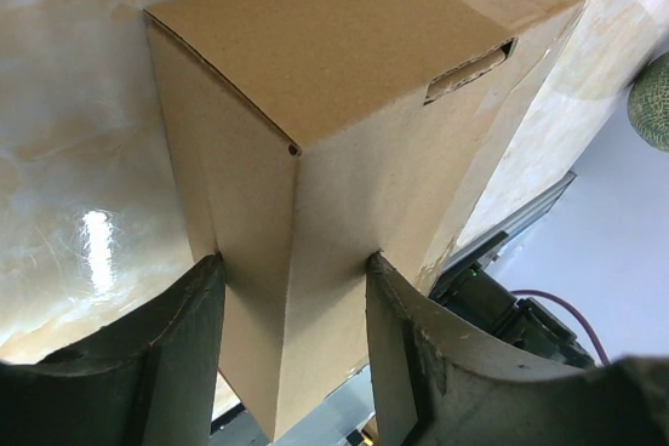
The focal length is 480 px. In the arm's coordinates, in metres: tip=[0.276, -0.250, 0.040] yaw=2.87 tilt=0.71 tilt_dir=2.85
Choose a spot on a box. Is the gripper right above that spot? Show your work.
Box: at (347, 90)
Going straight down, the gripper lands at: (292, 266)
Error right in the image ≈ 0.001 m
Error up in the image ≈ 0.076 m
Image right, in the arm's axes = (cos(yaw), sin(yaw)) = (cos(2.87), sin(2.87)) = (-0.963, 0.268)
Image up, in the arm's axes = (-sin(yaw), cos(yaw)) = (-0.268, -0.963)
Move = error right * image right + error up * image up = 0.001 * (-0.963, 0.268) + 0.076 * (-0.268, -0.963) = (-0.021, -0.073) m
Target = tip + move = (0.276, -0.250) + (-0.021, -0.073) = (0.255, -0.323) m
Distance to move = sqrt((-0.021)^2 + (-0.073)^2) = 0.076 m
Lined up (within 0.02 m)? 0.076 >= 0.02, so no
